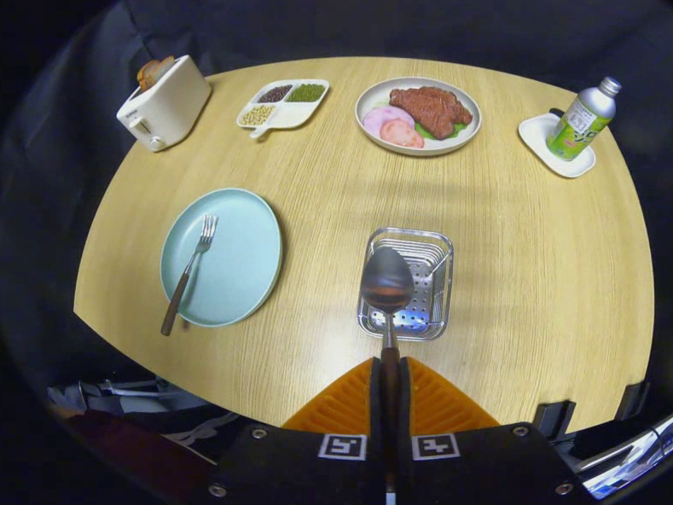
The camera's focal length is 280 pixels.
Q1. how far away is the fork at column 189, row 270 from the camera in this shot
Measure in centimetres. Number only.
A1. 35.8

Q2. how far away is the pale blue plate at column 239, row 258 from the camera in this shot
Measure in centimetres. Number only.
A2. 36.5

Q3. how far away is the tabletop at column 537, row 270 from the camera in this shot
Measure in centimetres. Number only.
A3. 28.3

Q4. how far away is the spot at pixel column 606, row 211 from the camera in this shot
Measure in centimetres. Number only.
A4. 27.8

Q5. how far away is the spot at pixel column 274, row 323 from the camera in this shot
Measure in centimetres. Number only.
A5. 33.2

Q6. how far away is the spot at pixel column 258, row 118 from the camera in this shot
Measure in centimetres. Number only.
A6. 43.6

